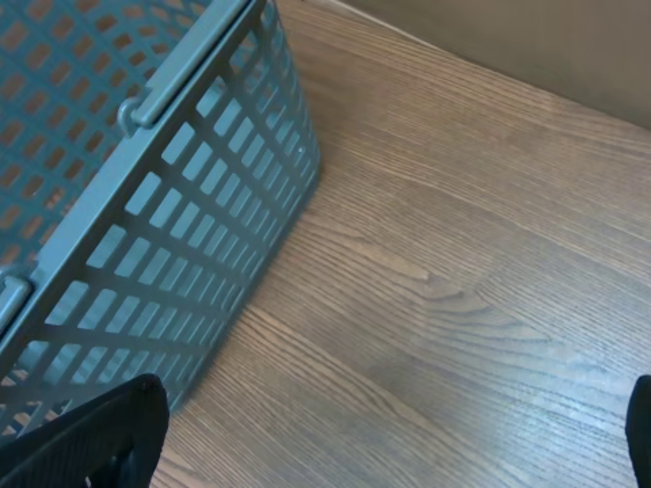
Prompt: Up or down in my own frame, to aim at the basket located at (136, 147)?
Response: up

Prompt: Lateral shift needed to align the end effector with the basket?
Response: 12.7 centimetres left

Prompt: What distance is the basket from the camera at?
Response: about 22.0 centimetres

